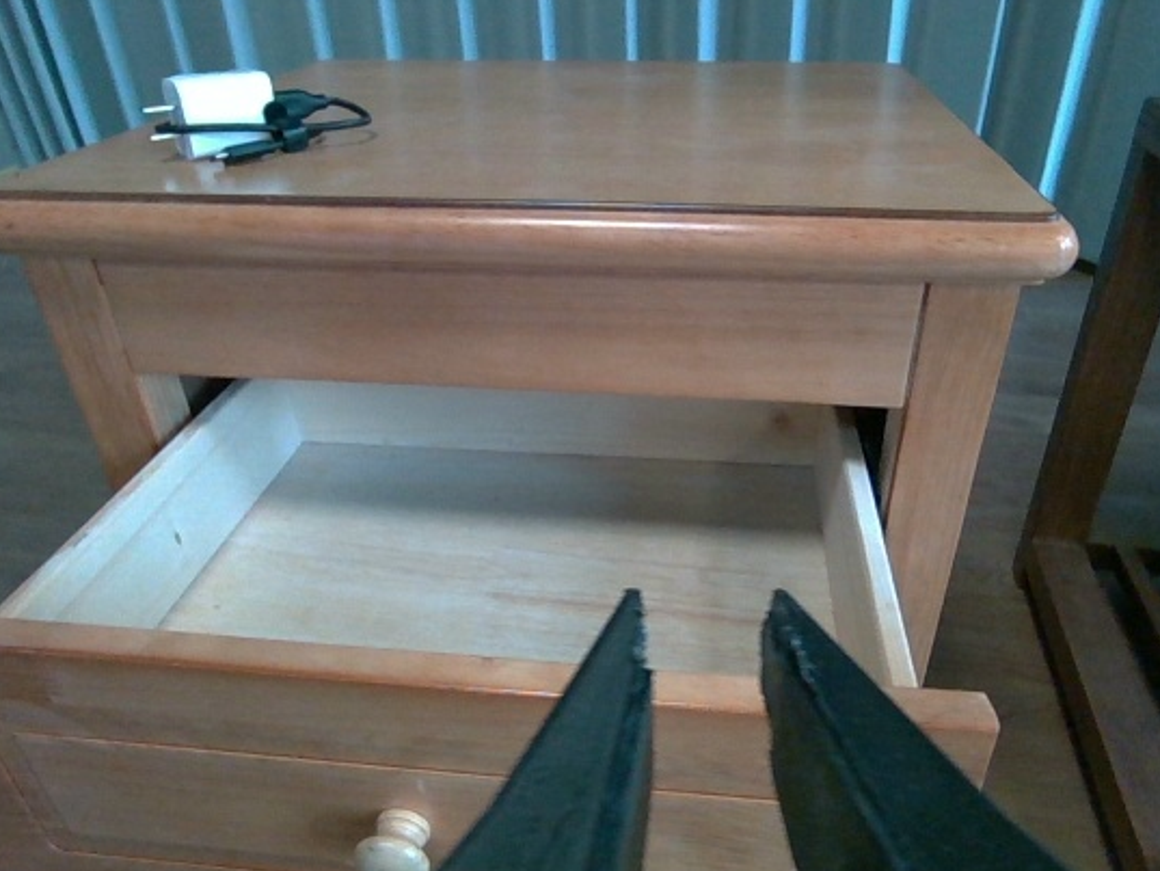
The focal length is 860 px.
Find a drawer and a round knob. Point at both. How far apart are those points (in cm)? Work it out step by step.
Drawer: at (329, 612), depth ≈ 43.0 cm
Round knob: at (392, 861), depth ≈ 27.5 cm
Offset across the image ≈ 8.5 cm
Depth offset = 43.0 - 27.5 = 15.5 cm
Straight-line distance = √(offset across the image² + depth offset²) = √(8.5² + 15.5²) = 17.7 cm
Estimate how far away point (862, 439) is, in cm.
44.5
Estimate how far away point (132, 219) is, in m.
0.36
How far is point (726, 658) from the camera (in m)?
0.40
